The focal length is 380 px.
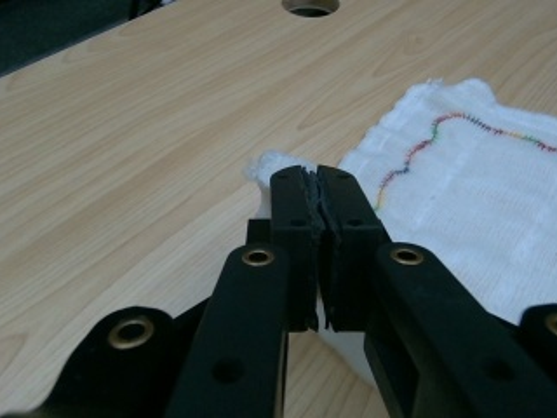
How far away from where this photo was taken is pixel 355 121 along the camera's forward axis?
23.7 cm

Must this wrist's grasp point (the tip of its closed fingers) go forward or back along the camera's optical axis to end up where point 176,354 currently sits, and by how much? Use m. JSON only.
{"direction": "back", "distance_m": 0.048}

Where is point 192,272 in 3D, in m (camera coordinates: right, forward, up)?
(-0.040, 0.176, -0.029)

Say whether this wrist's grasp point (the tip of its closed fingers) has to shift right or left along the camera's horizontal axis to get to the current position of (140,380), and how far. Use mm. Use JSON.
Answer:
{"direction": "left", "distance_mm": 25}

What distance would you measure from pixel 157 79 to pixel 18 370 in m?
0.190

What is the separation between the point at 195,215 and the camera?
0.639ft

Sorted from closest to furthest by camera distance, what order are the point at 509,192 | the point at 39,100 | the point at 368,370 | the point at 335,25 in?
the point at 368,370, the point at 509,192, the point at 39,100, the point at 335,25

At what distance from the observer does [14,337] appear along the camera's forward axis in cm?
15.8

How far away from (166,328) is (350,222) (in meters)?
0.042

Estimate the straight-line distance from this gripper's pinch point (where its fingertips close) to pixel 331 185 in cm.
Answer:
1.6

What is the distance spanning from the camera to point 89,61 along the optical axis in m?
0.273

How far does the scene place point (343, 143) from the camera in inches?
8.86

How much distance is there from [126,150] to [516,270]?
21.6cm

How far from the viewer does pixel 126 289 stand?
17.1cm

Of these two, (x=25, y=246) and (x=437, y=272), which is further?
(x=25, y=246)

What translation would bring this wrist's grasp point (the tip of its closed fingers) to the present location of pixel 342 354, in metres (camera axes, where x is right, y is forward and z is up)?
(0.019, 0.045, -0.063)

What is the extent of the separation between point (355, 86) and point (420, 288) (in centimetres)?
22.0

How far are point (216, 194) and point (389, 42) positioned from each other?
0.622ft

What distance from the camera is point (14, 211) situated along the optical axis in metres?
0.196

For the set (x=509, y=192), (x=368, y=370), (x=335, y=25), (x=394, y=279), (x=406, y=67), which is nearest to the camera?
(x=394, y=279)

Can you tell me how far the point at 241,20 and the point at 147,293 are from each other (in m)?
0.238

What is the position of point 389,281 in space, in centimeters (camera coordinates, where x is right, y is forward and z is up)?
(2.0, 6.6, -1.3)

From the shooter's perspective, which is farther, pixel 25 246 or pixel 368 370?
pixel 25 246

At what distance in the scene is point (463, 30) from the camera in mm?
301

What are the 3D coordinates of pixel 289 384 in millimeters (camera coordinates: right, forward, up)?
(4, 148, -69)

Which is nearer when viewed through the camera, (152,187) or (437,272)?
(437,272)

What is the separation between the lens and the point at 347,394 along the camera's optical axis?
14.5cm
